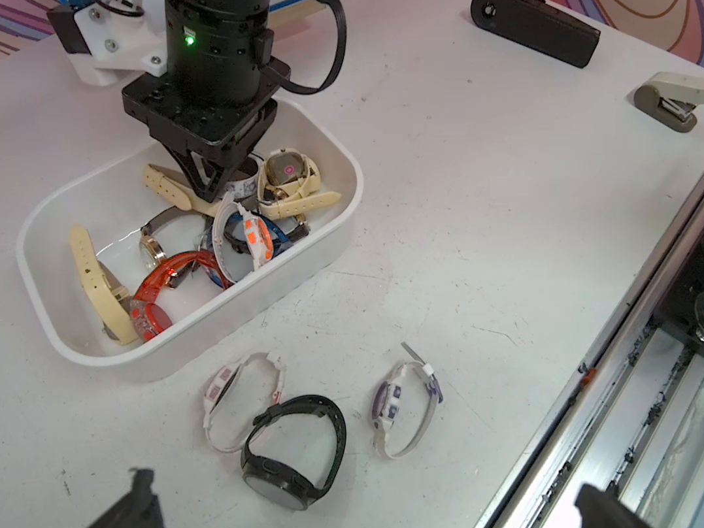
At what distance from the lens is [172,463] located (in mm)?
301

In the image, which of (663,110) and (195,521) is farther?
(663,110)

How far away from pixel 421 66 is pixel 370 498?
1.438ft

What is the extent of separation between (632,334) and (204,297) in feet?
1.136

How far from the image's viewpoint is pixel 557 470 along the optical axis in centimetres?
29.4

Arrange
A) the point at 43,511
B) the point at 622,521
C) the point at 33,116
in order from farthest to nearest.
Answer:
the point at 33,116, the point at 43,511, the point at 622,521

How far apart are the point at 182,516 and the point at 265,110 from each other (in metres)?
0.260

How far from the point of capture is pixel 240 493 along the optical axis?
291 millimetres

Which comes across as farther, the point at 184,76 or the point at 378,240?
the point at 378,240

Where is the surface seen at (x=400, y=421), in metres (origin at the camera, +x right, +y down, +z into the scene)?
(0.035, 0.105, 0.312)

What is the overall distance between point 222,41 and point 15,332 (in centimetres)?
27.9

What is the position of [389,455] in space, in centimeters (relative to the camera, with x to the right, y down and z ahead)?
(2.6, 12.2, 29.7)

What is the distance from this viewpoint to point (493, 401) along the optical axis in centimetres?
31.8

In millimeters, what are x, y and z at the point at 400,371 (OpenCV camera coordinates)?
(35, 72, 311)

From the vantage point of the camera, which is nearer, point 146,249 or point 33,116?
point 146,249

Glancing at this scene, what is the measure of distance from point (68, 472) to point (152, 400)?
0.064 m

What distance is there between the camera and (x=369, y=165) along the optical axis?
0.440m

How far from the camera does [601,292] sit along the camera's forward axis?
360 mm

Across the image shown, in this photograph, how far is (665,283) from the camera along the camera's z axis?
36.4 centimetres

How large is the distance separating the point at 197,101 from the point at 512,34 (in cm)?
42.8

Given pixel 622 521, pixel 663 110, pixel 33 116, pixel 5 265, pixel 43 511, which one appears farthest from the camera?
pixel 33 116

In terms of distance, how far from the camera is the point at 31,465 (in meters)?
0.303

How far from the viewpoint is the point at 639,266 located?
0.373 meters
